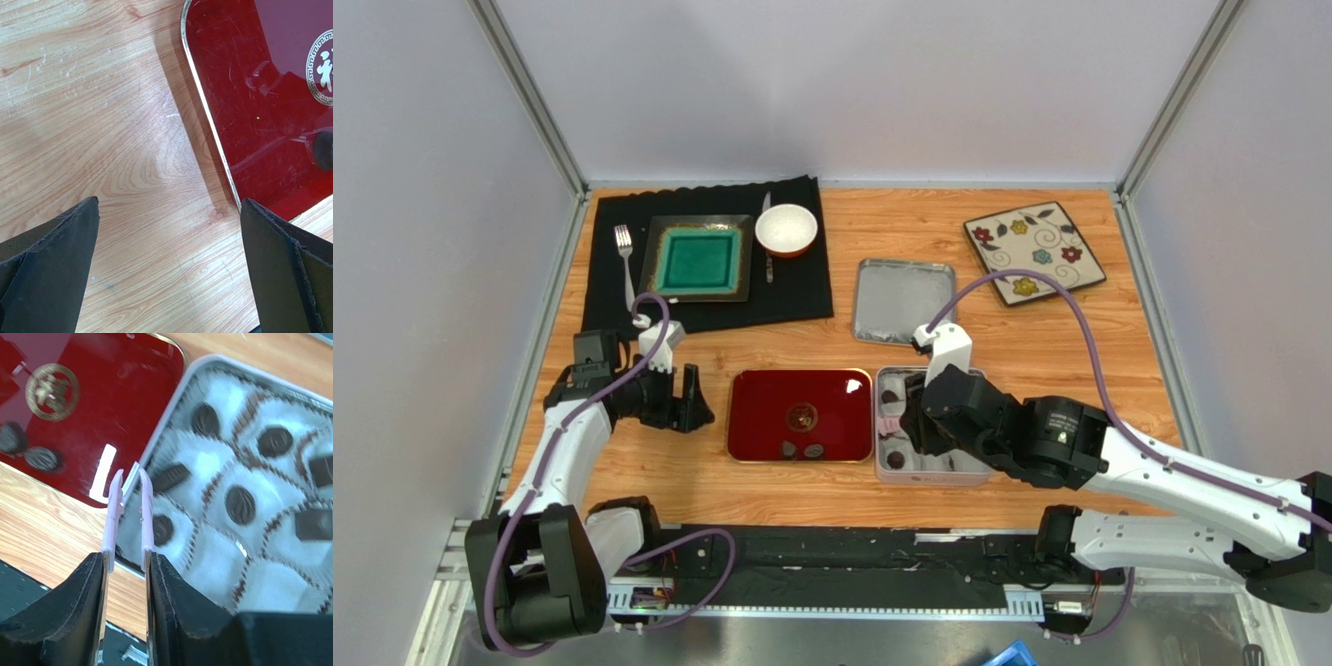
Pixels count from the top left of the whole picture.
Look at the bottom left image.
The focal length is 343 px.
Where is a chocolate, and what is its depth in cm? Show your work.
Position in the image: (241, 504)
Edges: (240, 486), (240, 524)
Size in the image = 524 - 486 = 38 px
Real size ≈ 3.2 cm
Distance from the camera = focal length × real size / size in the image = 343 × 3.2 / 38 = 28.9 cm
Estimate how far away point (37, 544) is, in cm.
35.0
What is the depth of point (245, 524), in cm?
28.9
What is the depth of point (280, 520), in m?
0.28
